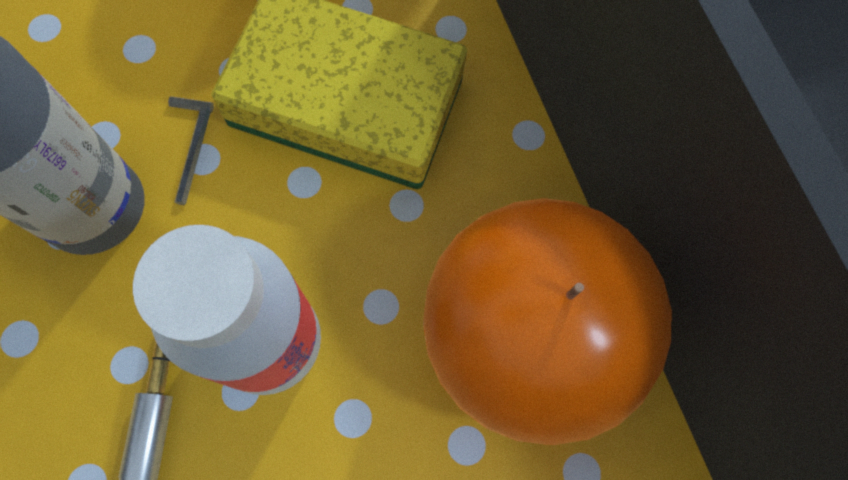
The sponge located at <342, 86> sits 263 millimeters from the camera.
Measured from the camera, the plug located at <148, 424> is 236 millimeters away.
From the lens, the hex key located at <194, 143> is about 277 millimeters away.
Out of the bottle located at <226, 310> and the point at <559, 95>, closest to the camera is the bottle located at <226, 310>.
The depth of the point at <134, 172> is 274 millimeters.
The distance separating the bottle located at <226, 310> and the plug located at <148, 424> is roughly 97 millimeters.
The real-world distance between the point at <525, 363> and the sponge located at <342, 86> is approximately 135 millimeters.
